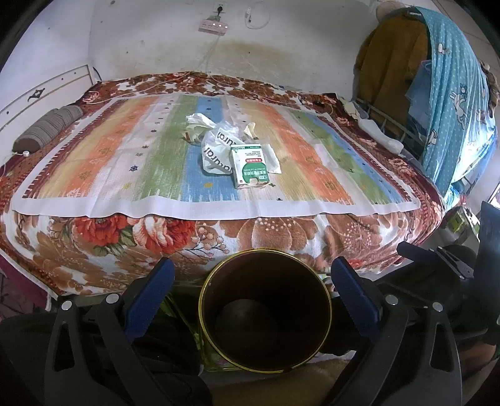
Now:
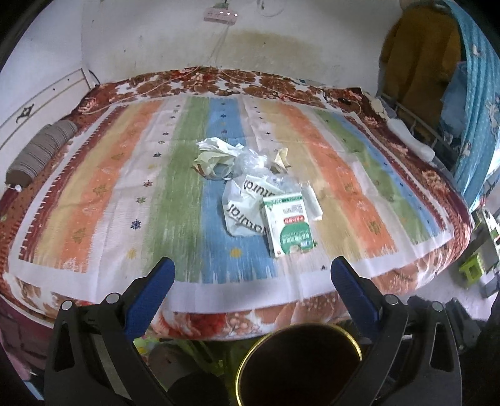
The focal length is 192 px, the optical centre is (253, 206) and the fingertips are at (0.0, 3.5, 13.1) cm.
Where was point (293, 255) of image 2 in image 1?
[253, 188]
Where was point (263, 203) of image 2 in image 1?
[231, 148]
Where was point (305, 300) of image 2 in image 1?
[263, 220]
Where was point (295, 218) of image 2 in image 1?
[254, 159]
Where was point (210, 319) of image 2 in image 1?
[182, 226]
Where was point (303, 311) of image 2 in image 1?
[262, 230]
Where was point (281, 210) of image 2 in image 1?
[244, 153]
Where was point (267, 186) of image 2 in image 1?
[235, 139]
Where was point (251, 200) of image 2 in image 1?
[222, 146]
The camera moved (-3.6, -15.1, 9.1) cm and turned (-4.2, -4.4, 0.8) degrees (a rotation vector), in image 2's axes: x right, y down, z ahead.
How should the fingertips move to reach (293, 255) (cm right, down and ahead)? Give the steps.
In image 1: (253, 188)
Lens distortion: small
With the camera's turn undone = (253, 188) rotated by (4.2, 4.4, -0.8) degrees = (267, 173)
Disparity in y = 173 - 255 = -82 px
Pixels from centre = 173 - 206 = -33 px
Depth = (focal length · move down - pixels from centre · move ahead) / disparity = (192 · (-15.1) - (-33) · 9.1) / (-82) = (-2899.2 - (-300.3)) / (-82) = -2598.9 / (-82) = 31.7 cm
Right of the camera ≈ 6.9 cm
Down from the camera ≈ 8.4 cm
Offset = (right, down, depth) - fingertips = (6.9, 8.4, 31.7) - (0.0, 3.5, 13.1) = (6.9, 4.9, 18.6) cm
Is that point where the fingertips would close? no
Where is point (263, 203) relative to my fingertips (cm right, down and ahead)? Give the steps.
In image 1: (231, 148)
Lens distortion: small
With the camera's turn undone = (231, 148) rotated by (4.2, 4.4, -0.8) degrees = (245, 133)
Disparity in y = 133 - 203 = -70 px
Pixels from centre = 133 - 206 = -73 px
Depth = (focal length · move down - pixels from centre · move ahead) / disparity = (192 · (-15.1) - (-73) · 9.1) / (-70) = (-2899.2 - (-664.3)) / (-70) = -2234.9 / (-70) = 31.9 cm
Right of the camera = (x - centre x) · depth / focal length = (263 - 253) · 31.9 / 192 = 1.7 cm
Down from the camera = (y - centre y) · depth / focal length = (203 - 206) · 31.9 / 192 = -0.5 cm
Offset = (right, down, depth) - fingertips = (1.7, -0.5, 31.9) - (0.0, 3.5, 13.1) = (1.7, -4.0, 18.8) cm
Is that point where the fingertips would close? no
